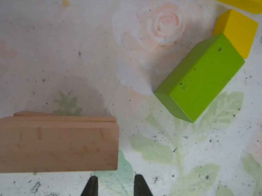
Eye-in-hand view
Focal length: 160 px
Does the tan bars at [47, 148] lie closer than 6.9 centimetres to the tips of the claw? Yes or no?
Yes
